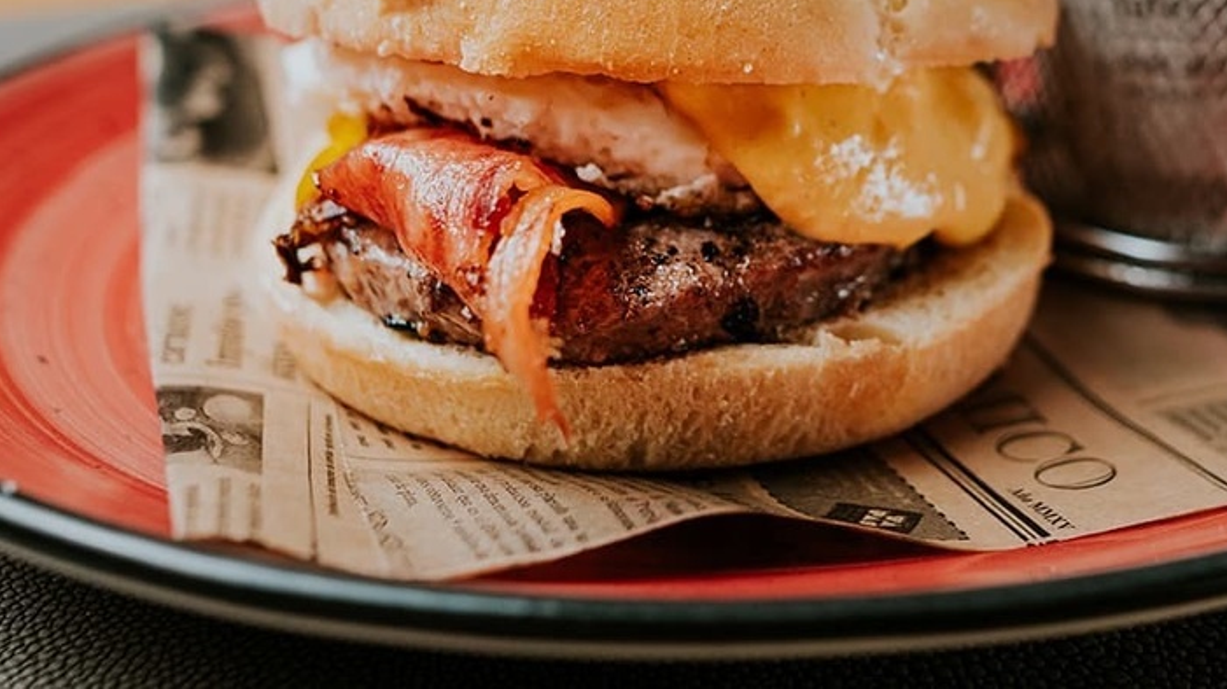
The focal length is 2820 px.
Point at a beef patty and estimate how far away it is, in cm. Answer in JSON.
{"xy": [617, 284], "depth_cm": 39.5}
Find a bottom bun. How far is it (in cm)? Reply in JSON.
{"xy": [702, 387], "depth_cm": 39.7}
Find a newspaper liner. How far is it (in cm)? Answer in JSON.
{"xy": [939, 480], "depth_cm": 40.5}
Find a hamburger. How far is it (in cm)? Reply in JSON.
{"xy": [643, 107], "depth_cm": 40.2}
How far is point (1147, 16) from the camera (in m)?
0.483
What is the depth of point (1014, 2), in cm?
42.4
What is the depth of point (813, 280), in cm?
41.1
